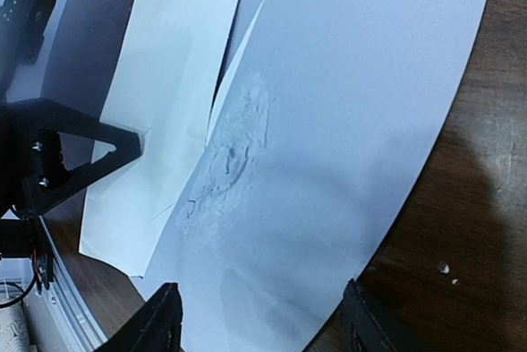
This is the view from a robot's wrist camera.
**Question:** sideways offset the envelope seen at [348, 73] vs gripper
**Answer:** Right 31 mm.

**Question:** Tell me whether the jaws would still fall short of the envelope seen at [348, 73] once pushed 30 mm along their axis. Return a boolean.
**Answer:** True

